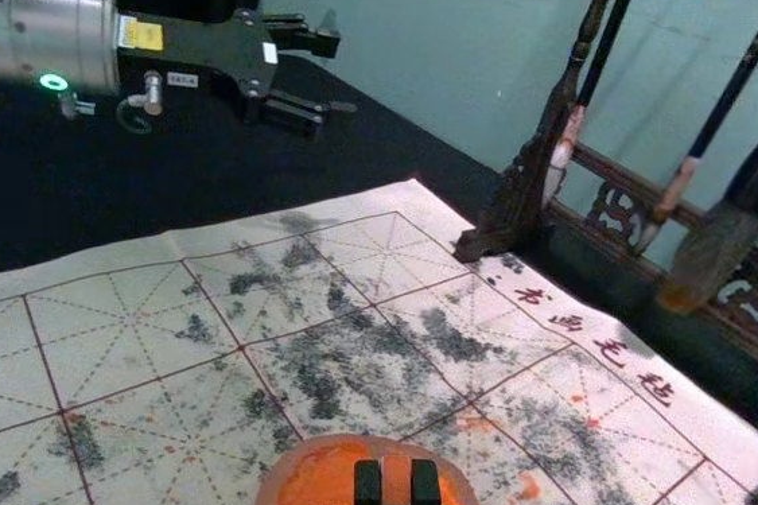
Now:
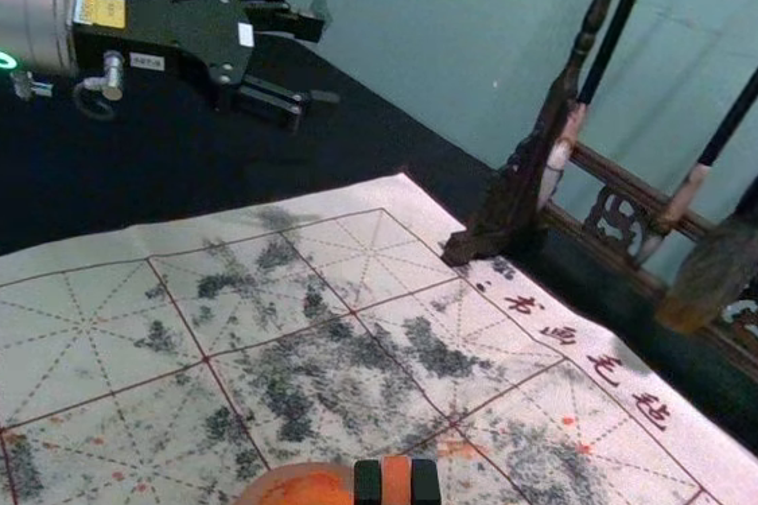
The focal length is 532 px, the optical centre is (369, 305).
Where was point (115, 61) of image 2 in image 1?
[154, 80]
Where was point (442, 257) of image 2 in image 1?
[454, 255]
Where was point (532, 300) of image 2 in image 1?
[540, 292]
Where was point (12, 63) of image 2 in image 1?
[64, 85]
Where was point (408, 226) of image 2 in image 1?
[421, 227]
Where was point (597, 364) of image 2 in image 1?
[603, 348]
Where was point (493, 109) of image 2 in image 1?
[498, 116]
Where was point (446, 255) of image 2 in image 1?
[458, 252]
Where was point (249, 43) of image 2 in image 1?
[274, 61]
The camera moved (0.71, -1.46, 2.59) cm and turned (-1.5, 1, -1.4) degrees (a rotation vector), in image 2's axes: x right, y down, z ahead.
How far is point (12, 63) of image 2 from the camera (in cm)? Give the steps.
Same point in image 1: (64, 85)
Lens distortion: small
Corrected for the turn = (64, 85) rotated by (1.5, -1, 1.4) degrees = (54, 58)
Shift in x = 54 - 12 = 42 px
Pixels from centre = 54 - 369 = -315 px
Depth = (focal length * move right - pixels from centre * move ahead) / shift = (532 * 0.71 - (-315) * 2.59) / 42 = (377.72 - (-815.85)) / 42 = 1193.57 / 42 = 28.4 cm
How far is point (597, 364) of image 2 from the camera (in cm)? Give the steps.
Same point in image 1: (603, 348)
Lens distortion: small
Corrected for the turn = (603, 348) rotated by (1.5, -1, 1.4) degrees = (591, 339)
Shift in y = 339 - 364 = -25 px
Pixels from centre = 339 - 305 = 34 px
Depth = (focal length * move down - pixels from centre * move ahead) / shift = (532 * (-1.46) - 34 * 2.59) / (-25) = (-776.72 - 88.06) / (-25) = -864.78 / (-25) = 34.6 cm
